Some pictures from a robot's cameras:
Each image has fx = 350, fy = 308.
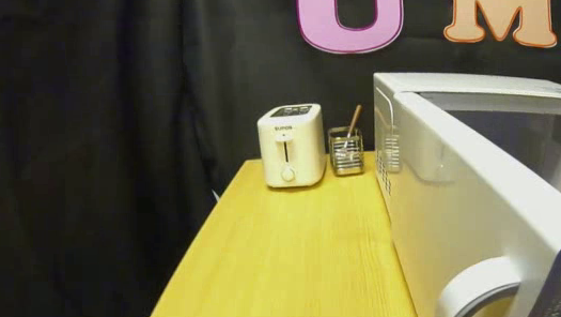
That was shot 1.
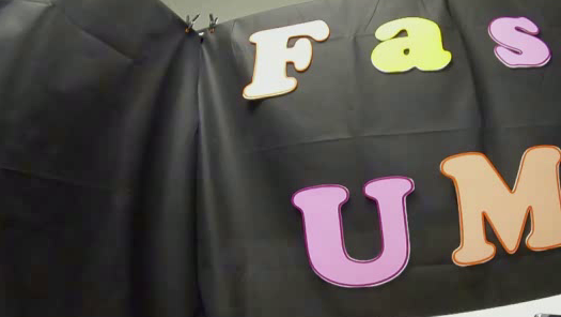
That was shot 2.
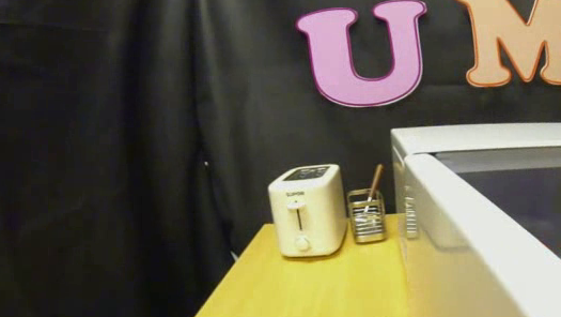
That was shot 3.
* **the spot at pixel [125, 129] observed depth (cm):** 67
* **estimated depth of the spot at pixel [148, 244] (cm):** 69
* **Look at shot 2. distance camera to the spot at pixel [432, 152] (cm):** 79
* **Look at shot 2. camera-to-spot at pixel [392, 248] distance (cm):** 74
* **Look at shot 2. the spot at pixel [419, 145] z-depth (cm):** 80
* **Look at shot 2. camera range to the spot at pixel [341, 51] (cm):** 97
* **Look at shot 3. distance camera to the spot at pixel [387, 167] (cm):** 78
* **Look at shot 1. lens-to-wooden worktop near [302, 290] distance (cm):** 40
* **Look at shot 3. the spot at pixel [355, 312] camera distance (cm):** 42
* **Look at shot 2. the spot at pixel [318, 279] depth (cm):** 78
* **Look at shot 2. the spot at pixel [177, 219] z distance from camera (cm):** 87
